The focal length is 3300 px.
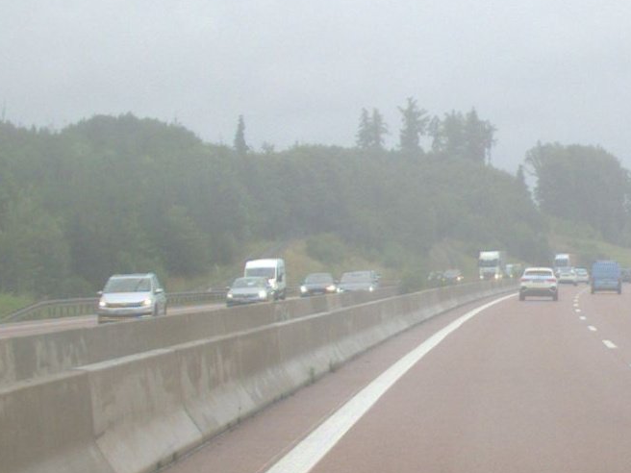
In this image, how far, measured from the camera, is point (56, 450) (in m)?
18.8

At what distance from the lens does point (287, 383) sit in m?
34.7

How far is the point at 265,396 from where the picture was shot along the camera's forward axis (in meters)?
32.1

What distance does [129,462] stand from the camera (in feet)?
70.4

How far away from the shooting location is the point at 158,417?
23989 millimetres

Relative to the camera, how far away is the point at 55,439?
61.2 feet

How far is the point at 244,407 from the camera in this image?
98.1 feet
